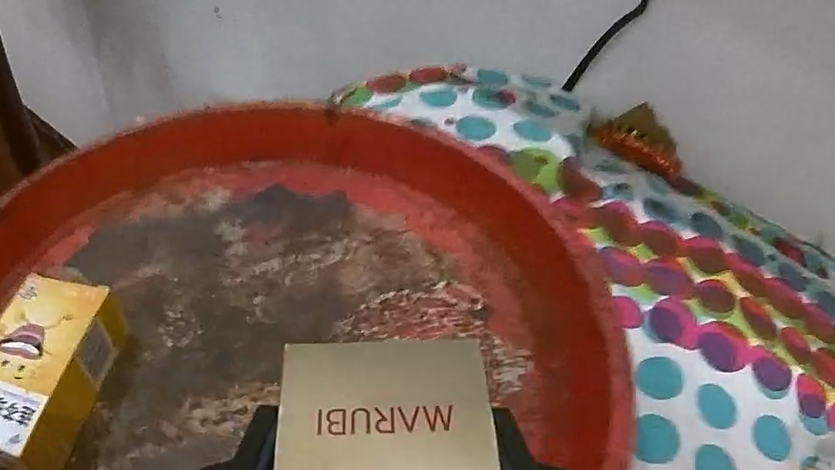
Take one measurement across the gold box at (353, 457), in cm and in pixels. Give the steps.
True size ≈ 4.3 cm
Opposite edges: (274, 461), (497, 452)
Size in pixels = √((497 − 274)² + (461 − 452)²) = 223 px
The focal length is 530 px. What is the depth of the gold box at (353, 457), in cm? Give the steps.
Depth = focal length × true size / size in pixels = 530 × 4.3 / 223 = 10.2 cm
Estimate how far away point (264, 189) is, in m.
0.309
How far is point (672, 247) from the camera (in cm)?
28.2
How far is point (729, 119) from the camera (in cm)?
29.7
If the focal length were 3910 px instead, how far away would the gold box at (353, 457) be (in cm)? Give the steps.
Depth = focal length × true size / size in pixels = 3910 × 4.3 / 223 = 75.4 cm
